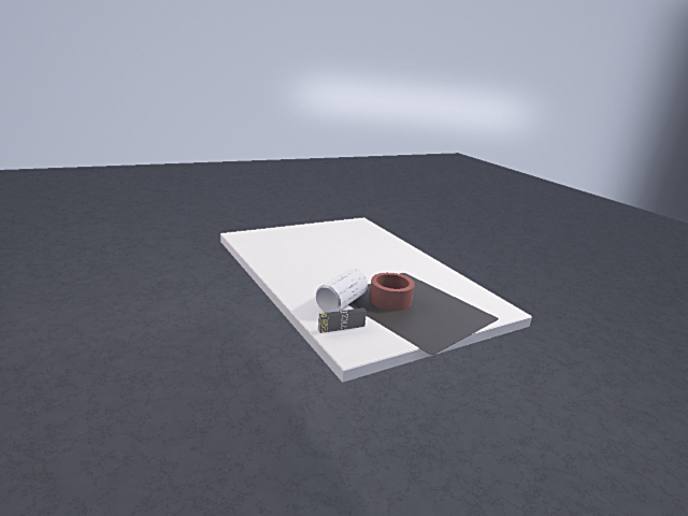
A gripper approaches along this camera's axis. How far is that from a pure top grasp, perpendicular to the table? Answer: about 67 deg
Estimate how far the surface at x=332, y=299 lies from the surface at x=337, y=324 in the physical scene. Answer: about 6.4cm
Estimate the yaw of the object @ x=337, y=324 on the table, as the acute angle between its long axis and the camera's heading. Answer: about 66 deg
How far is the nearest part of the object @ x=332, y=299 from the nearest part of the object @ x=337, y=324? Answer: about 3.1cm
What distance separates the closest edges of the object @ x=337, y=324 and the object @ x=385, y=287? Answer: about 8.3cm
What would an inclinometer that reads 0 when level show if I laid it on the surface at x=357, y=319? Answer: about 90 deg
